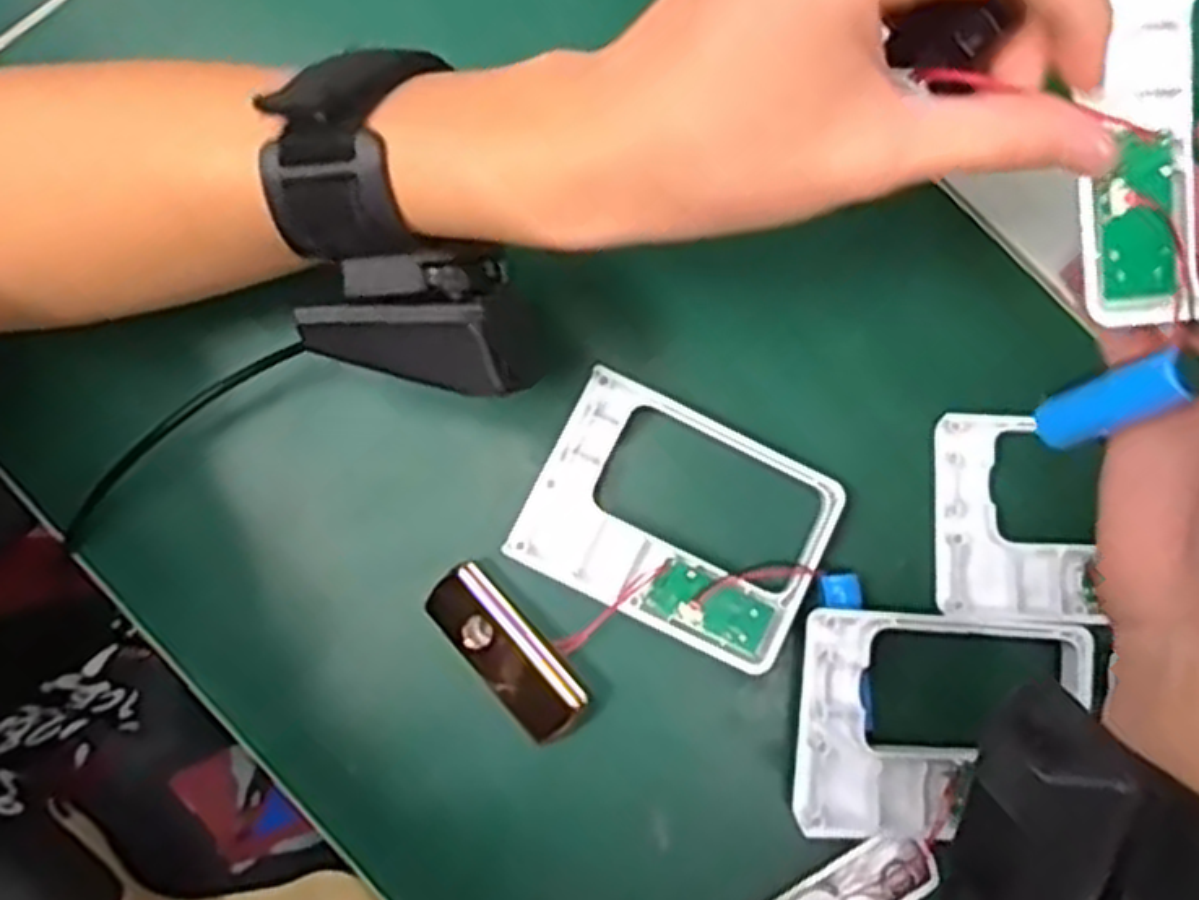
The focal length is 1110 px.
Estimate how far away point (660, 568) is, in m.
0.36
